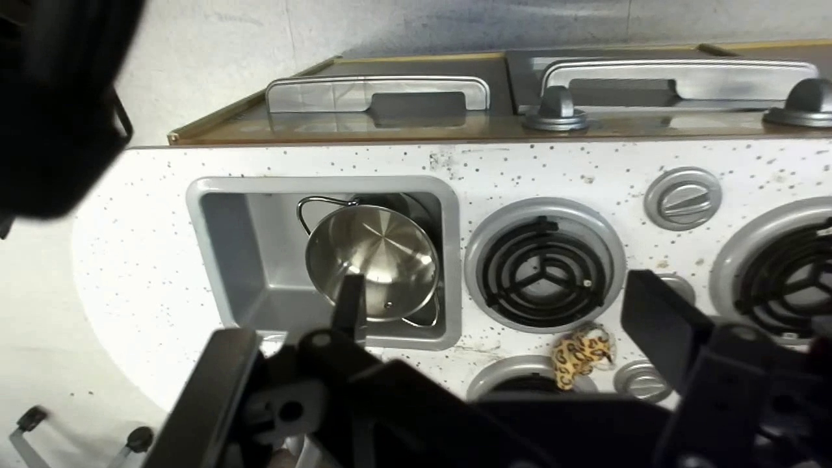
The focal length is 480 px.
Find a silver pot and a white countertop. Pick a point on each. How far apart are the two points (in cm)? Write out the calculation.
Silver pot: pixel (374, 259), depth ≈ 45.0 cm
White countertop: pixel (155, 259), depth ≈ 48.2 cm
Gap across the image ≈ 22.4 cm
Depth gap = 48.2 - 45.0 = 3.2 cm
Straight-line distance = sqrt(gap across the image^2 + depth gap^2) = sqrt(22.4^2 + 3.2^2) = 22.6 cm
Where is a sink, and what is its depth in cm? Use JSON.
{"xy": [452, 272], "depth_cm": 43.2}
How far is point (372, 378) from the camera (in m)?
0.11
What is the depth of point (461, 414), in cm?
8.6
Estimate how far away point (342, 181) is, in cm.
40.2
